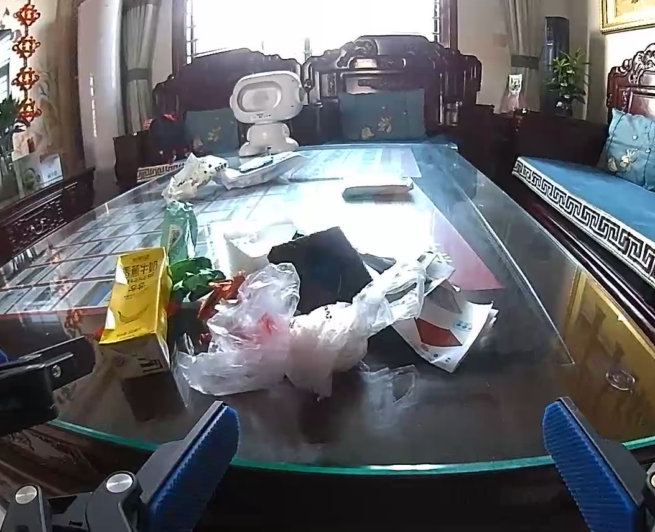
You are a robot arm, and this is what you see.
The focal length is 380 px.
point (109,125) depth = 222.5 cm
point (379,21) vs point (459,308) farther = point (379,21)
sensor-to-point (124,370) distance = 24.3 cm
camera depth of point (506,360) = 23.7 cm
distance from camera to point (223,110) = 224.8 cm
depth reading for point (74,227) = 72.2 cm
